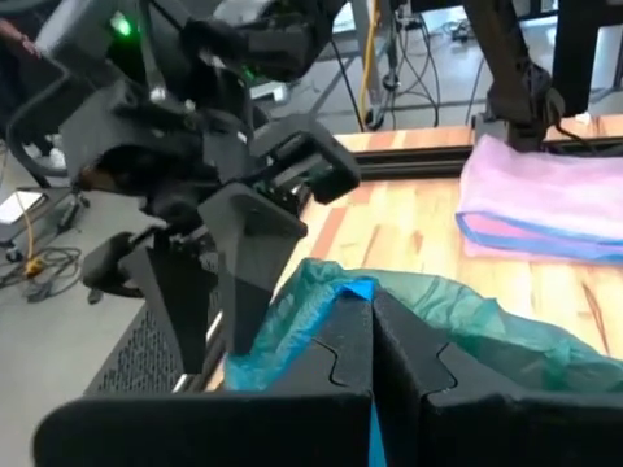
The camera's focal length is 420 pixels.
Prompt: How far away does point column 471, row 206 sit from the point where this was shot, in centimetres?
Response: 57.1 cm

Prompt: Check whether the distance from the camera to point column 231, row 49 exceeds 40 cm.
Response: no

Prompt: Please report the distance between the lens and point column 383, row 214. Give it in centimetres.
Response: 67.7 cm

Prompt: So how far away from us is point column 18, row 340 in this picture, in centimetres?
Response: 193.4 cm

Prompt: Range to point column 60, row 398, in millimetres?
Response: 1607 mm

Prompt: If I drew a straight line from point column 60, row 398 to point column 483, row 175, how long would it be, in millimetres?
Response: 1711 mm

